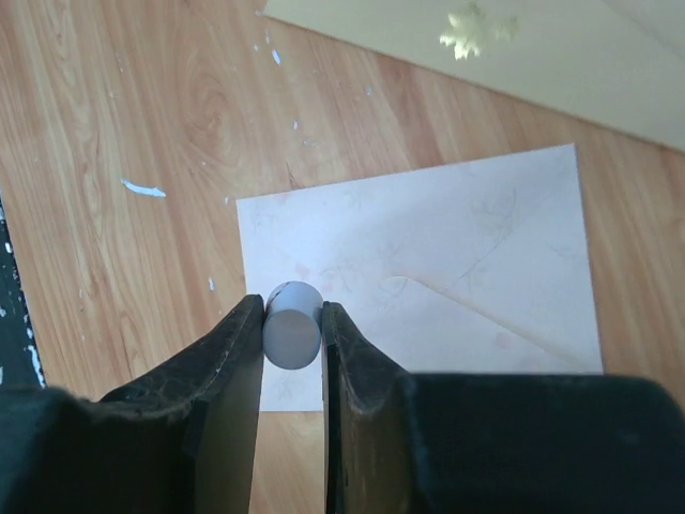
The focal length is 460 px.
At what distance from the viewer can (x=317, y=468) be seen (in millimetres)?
236

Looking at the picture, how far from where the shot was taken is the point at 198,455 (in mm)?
66

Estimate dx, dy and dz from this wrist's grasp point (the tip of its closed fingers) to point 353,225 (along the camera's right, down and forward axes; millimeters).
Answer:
(21, -33, 78)

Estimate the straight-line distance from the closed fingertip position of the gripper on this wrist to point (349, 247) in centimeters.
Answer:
8.3

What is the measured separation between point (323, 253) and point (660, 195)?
14.5 cm

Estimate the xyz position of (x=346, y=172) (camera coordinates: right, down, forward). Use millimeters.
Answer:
(1, -42, 228)

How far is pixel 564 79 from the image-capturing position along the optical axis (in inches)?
7.93

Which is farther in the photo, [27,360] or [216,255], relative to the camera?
[27,360]

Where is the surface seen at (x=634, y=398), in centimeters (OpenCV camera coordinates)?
(2.1, 1.0, 3.5)

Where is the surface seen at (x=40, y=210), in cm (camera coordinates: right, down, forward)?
(-19.5, -3.0, 28.0)

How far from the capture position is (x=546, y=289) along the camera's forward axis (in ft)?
0.673

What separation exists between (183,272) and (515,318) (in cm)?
17.3

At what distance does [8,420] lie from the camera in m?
0.031

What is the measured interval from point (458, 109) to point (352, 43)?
0.062 meters

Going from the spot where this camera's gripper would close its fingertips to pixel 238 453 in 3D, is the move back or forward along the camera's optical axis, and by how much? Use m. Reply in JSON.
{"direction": "back", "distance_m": 0.049}

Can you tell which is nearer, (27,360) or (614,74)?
(614,74)

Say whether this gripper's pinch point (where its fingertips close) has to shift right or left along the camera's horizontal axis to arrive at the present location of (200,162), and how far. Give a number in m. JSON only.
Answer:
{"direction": "left", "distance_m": 0.063}

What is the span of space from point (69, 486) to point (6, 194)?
0.326m

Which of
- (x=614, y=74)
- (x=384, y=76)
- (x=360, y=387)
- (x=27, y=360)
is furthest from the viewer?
(x=27, y=360)

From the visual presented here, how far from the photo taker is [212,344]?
0.340 feet

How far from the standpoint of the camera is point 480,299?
0.212 m

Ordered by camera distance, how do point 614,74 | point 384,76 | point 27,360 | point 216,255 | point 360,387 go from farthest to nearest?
point 27,360 > point 216,255 > point 384,76 > point 614,74 > point 360,387

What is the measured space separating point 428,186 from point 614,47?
9.3 cm

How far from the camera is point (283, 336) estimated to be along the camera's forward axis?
0.136m

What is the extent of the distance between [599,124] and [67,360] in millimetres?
315

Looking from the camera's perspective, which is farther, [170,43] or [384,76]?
[170,43]

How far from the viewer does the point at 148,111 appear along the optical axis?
25.8cm
